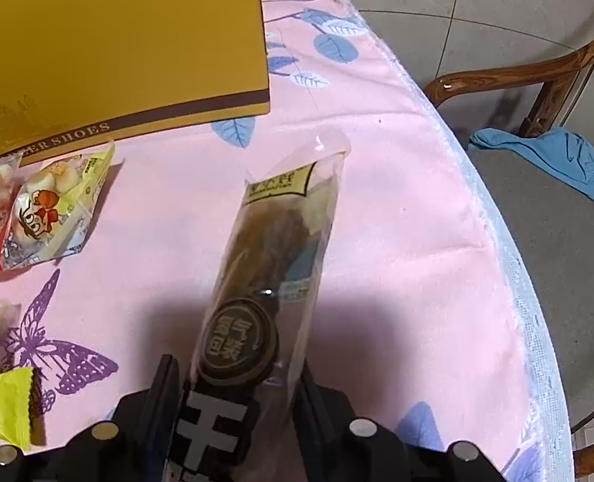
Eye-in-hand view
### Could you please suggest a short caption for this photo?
Gripper holding a packaged item over a table

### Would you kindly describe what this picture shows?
A black gripper is around a long item in a clear wrapper above a pink tablecloth with leaf and butterfly patterns, with small colourful packets and a mustard-coloured box nearby, and a wooden armrest and a blue cloth beyond the table.

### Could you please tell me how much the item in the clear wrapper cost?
I'm sorry, but I can't tell its price from the photo.

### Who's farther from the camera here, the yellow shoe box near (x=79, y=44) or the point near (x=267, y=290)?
yellow shoe box

